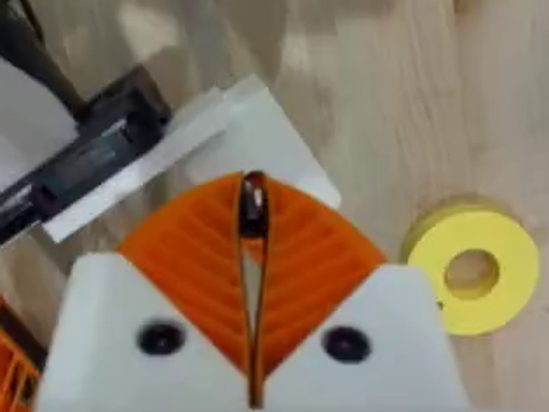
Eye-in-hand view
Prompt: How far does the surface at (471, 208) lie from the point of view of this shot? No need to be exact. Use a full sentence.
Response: The camera sees the surface at (471, 208) at a depth of 16 inches.

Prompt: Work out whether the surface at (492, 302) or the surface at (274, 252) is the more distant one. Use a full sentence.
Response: Measured from the camera, the farther of the surface at (492, 302) and the surface at (274, 252) is the surface at (492, 302).

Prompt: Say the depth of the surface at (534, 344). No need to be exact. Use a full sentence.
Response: The range from the camera to the surface at (534, 344) is 18 inches.

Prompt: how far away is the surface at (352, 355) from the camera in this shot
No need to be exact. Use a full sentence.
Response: Relative to the camera, the surface at (352, 355) sits at a depth of 5 inches.

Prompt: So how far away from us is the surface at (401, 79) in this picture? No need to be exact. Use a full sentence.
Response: The distance between the camera and the surface at (401, 79) comes out to 16 inches.

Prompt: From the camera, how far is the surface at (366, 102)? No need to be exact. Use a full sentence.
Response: The depth at the surface at (366, 102) is 16 inches.

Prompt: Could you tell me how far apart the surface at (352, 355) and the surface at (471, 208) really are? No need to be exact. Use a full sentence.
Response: The distance separating the surface at (352, 355) and the surface at (471, 208) is roughly 12 inches.

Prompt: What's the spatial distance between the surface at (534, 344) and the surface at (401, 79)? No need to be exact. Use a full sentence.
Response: distance from the surface at (534, 344) to the surface at (401, 79) is roughly 8 inches

